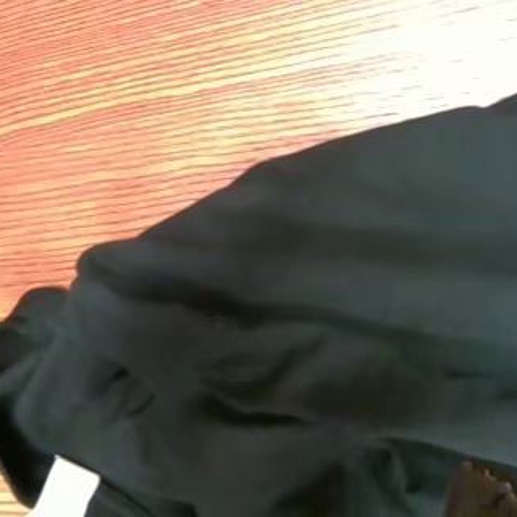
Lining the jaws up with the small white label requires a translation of 6.8 cm left and 14.1 cm down.
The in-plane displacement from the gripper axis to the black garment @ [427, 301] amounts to 10.1 cm right and 3.3 cm down.
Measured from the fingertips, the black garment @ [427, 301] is 17.2 cm away.
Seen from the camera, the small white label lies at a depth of 27.8 cm.
